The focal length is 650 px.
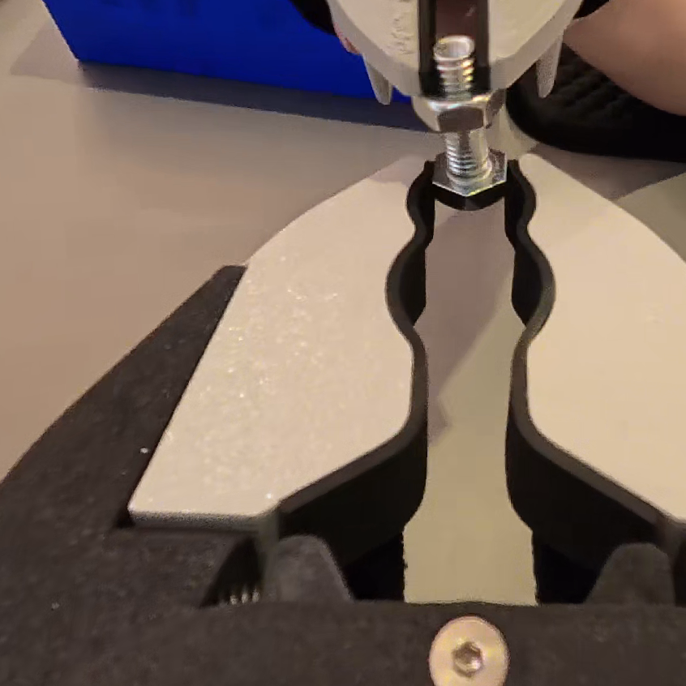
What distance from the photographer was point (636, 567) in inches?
2.37

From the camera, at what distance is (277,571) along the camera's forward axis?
0.066 metres

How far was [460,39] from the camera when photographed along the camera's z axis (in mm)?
96

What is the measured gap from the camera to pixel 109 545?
71 mm

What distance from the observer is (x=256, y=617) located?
0.196ft

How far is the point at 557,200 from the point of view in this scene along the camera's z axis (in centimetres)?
10.3

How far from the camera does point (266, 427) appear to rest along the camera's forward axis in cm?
7.8
